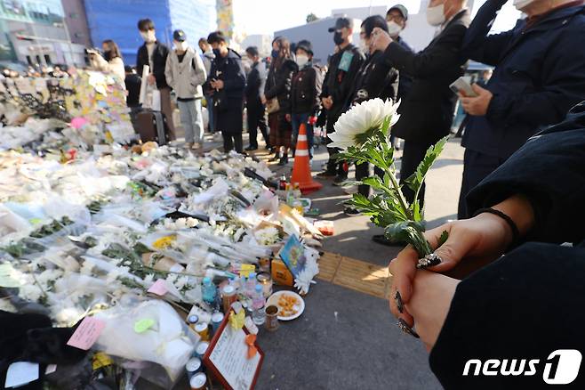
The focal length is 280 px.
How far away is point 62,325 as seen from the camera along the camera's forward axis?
1688 millimetres

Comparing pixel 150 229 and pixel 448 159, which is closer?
pixel 150 229

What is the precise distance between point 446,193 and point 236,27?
1655 centimetres

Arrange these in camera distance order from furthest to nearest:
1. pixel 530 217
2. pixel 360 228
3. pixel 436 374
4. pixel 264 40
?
pixel 264 40 > pixel 360 228 > pixel 530 217 > pixel 436 374

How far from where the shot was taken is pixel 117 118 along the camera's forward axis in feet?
17.6

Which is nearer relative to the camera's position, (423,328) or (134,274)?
(423,328)

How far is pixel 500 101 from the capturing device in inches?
70.2

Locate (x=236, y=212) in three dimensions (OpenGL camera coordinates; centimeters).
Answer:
(-61, -19, -313)

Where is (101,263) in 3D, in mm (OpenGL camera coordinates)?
(-1452, -518, -2166)

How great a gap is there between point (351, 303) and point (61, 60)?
11.7 meters

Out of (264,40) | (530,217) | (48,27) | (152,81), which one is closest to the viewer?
(530,217)

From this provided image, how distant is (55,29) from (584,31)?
17.6 meters

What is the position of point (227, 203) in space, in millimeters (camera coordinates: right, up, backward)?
(-740, -96, -3223)

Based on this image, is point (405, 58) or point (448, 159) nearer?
point (405, 58)

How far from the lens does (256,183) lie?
388cm

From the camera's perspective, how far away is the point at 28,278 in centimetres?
194

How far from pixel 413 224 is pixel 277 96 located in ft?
17.4

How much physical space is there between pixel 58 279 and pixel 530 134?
337 cm

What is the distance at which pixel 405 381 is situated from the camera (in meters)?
1.73

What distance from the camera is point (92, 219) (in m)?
2.79

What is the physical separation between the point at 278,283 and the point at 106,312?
1.27 m

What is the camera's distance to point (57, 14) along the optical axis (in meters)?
12.5

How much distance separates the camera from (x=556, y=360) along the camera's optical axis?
0.32 m
